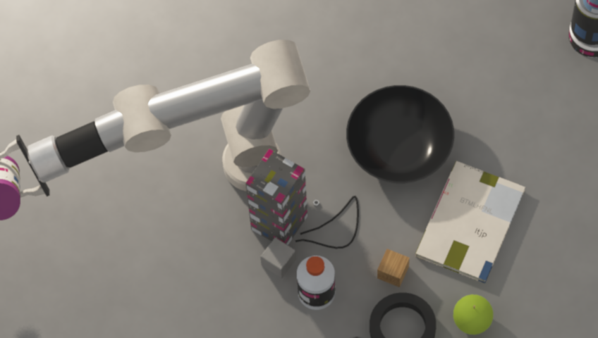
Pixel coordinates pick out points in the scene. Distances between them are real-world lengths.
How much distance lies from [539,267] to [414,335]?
0.24 m

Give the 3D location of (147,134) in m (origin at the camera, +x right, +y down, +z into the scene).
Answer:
(-0.242, -0.055, 3.617)

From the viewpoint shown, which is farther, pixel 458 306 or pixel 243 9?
pixel 243 9

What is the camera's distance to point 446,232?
12.529 ft

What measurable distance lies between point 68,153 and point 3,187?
11.9cm

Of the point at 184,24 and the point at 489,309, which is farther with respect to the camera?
the point at 184,24

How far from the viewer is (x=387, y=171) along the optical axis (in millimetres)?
3874

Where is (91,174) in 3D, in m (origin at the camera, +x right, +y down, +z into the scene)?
(-0.358, 0.010, 3.895)

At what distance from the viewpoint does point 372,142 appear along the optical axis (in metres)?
3.90

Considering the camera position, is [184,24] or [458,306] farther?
[184,24]

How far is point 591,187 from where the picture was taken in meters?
3.86

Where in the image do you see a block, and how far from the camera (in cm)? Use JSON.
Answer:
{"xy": [278, 258], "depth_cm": 377.8}

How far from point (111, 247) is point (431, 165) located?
0.56m

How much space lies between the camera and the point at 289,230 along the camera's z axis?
3789 mm

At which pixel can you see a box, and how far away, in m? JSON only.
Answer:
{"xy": [277, 198], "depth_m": 3.649}

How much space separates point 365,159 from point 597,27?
1.501ft

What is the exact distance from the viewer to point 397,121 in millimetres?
3916

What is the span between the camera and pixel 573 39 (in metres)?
3.94

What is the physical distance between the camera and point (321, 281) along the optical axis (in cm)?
369.6
